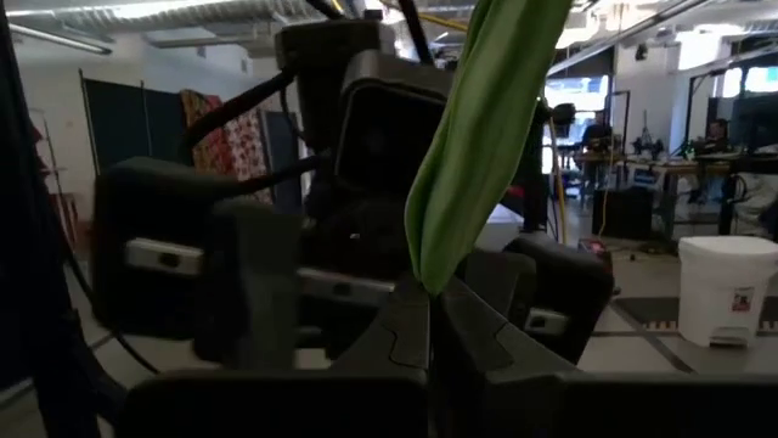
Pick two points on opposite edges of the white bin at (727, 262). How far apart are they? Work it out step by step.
Real size ≈ 62.5 cm
Edges: (728, 236), (728, 343)
Size in the image = 343 − 236 = 107 px
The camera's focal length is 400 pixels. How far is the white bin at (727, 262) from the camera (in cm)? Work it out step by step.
Distance = focal length × real size / size in the image = 400 × 62.5 / 107 = 233.6 cm
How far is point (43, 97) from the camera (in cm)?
386.6
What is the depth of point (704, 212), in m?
4.077
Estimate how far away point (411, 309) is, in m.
0.081
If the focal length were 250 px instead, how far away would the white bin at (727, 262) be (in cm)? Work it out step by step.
Distance = focal length × real size / size in the image = 250 × 62.5 / 107 = 146.0 cm
